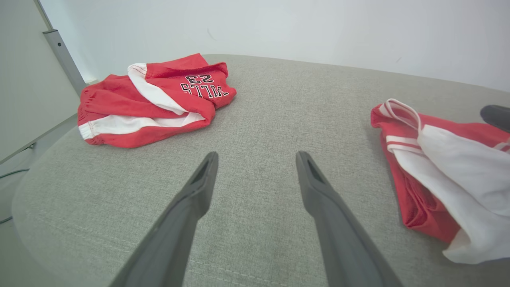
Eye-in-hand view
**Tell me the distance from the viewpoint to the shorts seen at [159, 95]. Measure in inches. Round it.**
9

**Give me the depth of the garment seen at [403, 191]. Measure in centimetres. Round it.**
18

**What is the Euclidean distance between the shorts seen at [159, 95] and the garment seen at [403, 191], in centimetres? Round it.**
28

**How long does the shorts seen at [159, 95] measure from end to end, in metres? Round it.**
0.20

